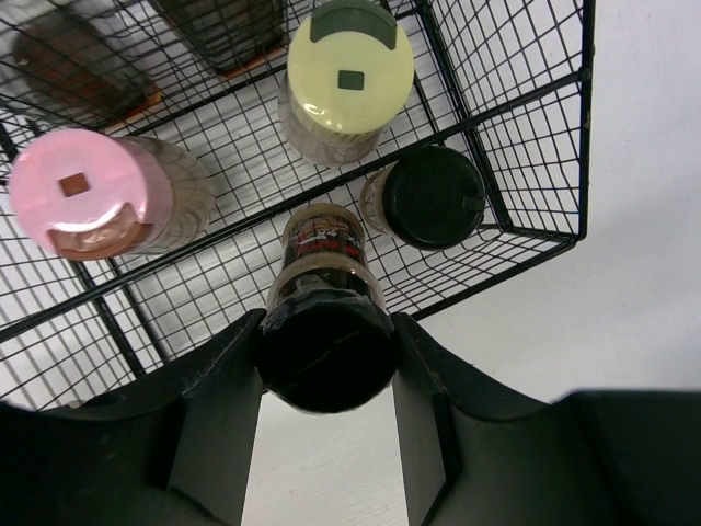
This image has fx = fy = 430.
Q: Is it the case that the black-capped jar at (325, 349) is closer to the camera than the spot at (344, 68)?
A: Yes.
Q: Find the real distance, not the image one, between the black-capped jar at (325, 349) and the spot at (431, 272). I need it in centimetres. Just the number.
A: 21.3
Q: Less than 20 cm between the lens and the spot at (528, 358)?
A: No.
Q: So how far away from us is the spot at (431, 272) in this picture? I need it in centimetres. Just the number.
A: 31.6
